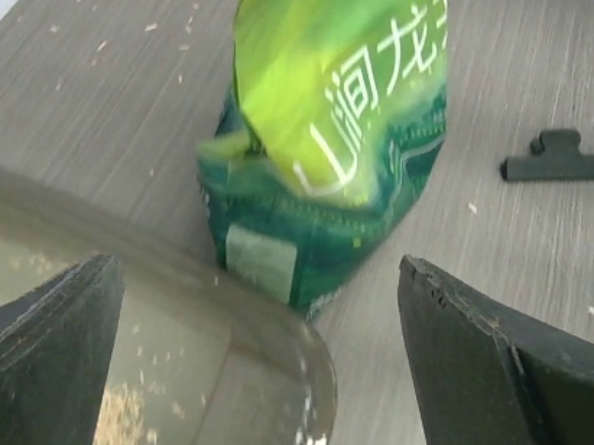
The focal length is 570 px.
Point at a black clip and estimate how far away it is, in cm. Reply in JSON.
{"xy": [554, 159], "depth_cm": 48.8}
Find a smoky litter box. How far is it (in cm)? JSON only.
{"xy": [217, 416], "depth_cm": 32.4}
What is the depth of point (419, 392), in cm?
13.0
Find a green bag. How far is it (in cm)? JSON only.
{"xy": [317, 161], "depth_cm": 26.8}
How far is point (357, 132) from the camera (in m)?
0.30
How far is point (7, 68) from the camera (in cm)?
55.0
